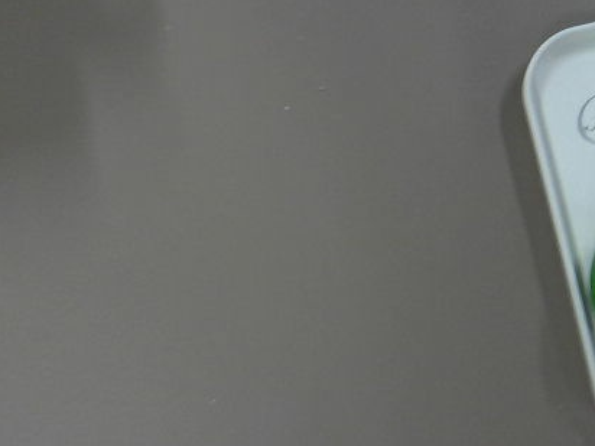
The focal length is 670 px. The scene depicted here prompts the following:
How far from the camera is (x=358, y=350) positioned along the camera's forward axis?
360 millimetres

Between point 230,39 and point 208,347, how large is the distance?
167 millimetres

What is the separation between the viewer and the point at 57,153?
36.2cm

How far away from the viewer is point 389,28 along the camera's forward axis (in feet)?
1.195

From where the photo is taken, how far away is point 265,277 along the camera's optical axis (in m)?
0.361

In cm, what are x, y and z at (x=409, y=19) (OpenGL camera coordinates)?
(6.2, 11.2, -36.4)

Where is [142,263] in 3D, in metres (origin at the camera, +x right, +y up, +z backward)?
(-0.083, -0.022, -0.361)

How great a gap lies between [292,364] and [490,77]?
18.8 cm

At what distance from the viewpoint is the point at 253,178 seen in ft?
1.188

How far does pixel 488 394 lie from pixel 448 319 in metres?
0.044

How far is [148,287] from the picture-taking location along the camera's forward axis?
0.361m

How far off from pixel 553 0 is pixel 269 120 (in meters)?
0.170

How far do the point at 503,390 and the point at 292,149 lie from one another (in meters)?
0.170

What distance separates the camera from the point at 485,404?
0.360 m

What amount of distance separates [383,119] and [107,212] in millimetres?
157

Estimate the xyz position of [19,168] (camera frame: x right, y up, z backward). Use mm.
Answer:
(-150, 30, -362)

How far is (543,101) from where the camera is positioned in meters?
0.361

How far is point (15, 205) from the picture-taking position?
1.186 feet
